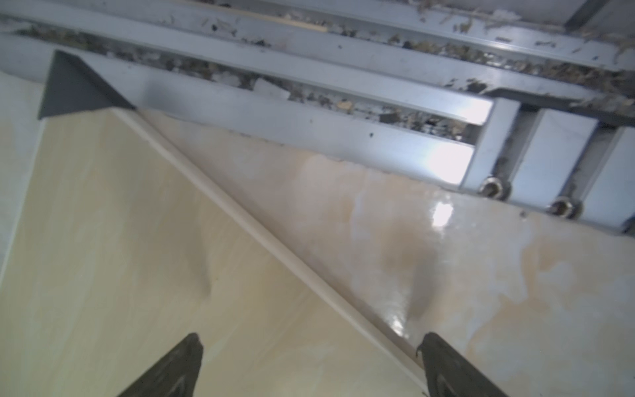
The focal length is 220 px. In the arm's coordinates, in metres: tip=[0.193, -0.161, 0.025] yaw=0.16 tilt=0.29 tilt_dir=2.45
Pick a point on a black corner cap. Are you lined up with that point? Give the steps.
Black corner cap: at (76, 90)
Going straight down, the gripper lands at: (319, 319)
Error right in the image ≈ -0.105 m
Error up in the image ≈ 0.094 m
Image right, in the arm's axes = (cos(yaw), sin(yaw)) = (cos(0.16), sin(0.16)) = (0.987, 0.159)
Image up, in the arm's axes = (-sin(yaw), cos(yaw)) = (-0.159, 0.987)
Move = error right × image right + error up × image up = -0.105 × (0.987, 0.159) + 0.094 × (-0.159, 0.987) = (-0.119, 0.076) m
Goal = tip + move = (0.193, -0.161) + (-0.119, 0.076) = (0.074, -0.085) m
Distance to move = √((-0.119)² + 0.076²) = 0.141 m
Lined up (within 0.02 m)? 0.141 ≥ 0.02, so no
